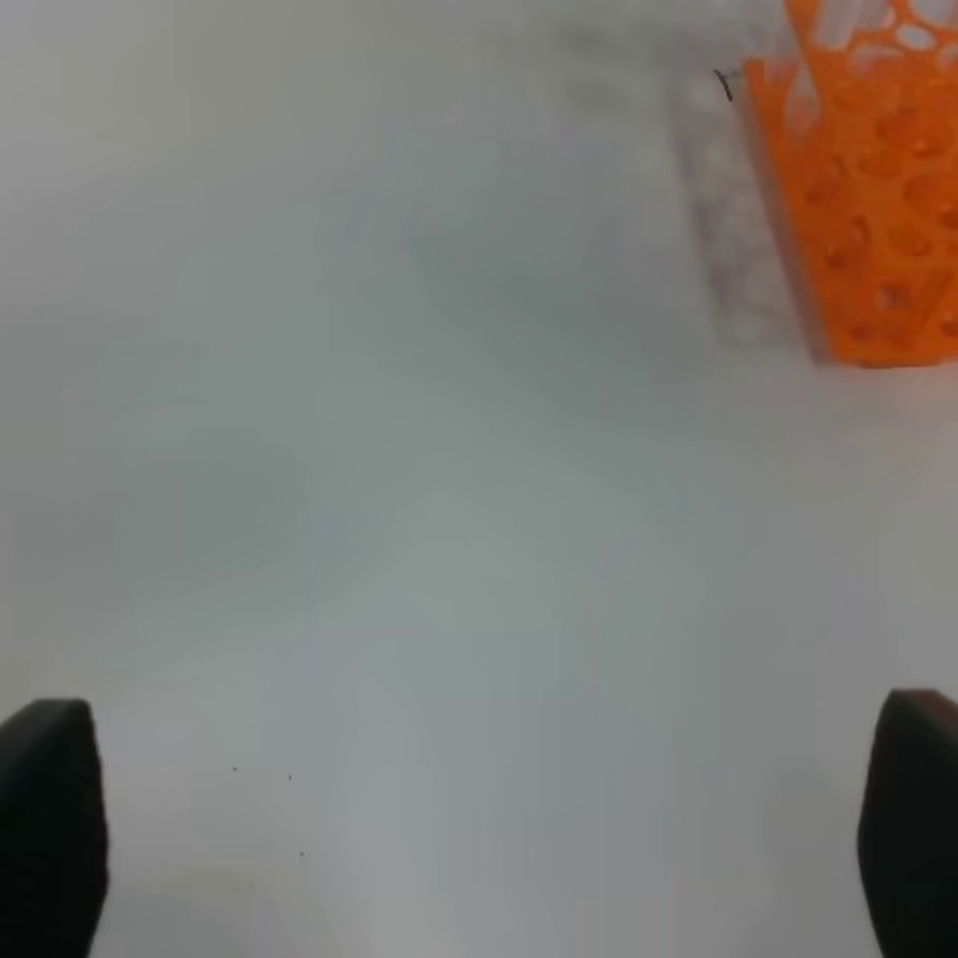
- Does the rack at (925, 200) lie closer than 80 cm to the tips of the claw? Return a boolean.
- true
